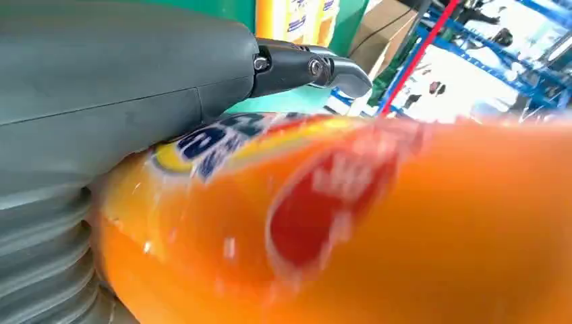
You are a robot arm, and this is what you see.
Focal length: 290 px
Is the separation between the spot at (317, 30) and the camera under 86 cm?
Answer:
yes
